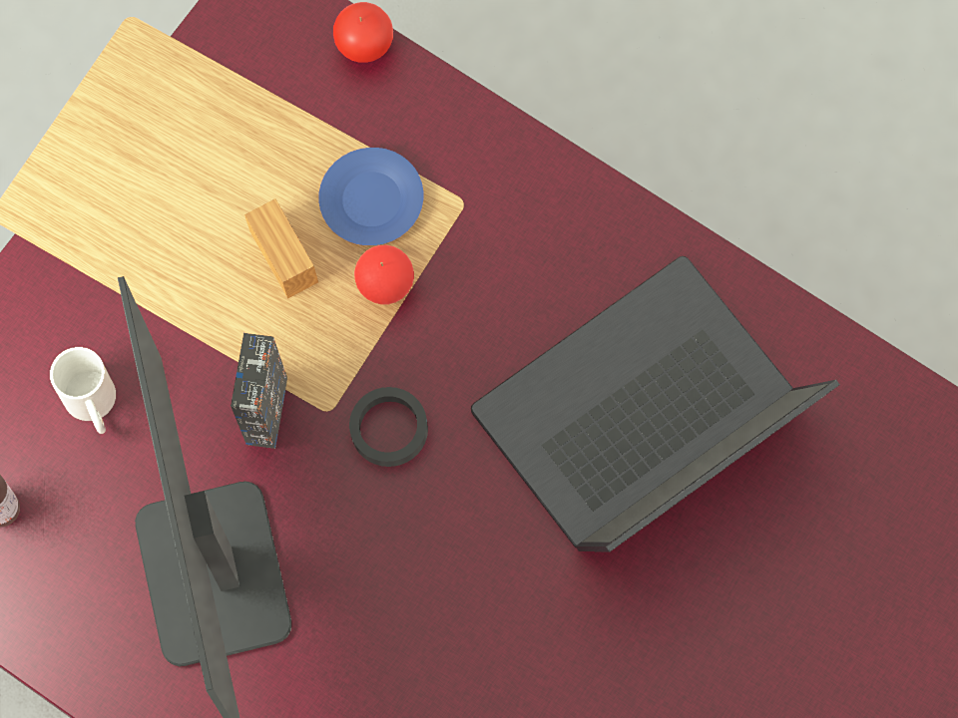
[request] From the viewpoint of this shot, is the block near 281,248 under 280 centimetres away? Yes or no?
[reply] No.
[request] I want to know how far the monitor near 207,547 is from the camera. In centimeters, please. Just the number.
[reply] 372
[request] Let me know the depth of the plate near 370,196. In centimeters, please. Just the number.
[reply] 409
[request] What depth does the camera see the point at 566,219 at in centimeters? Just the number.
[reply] 407
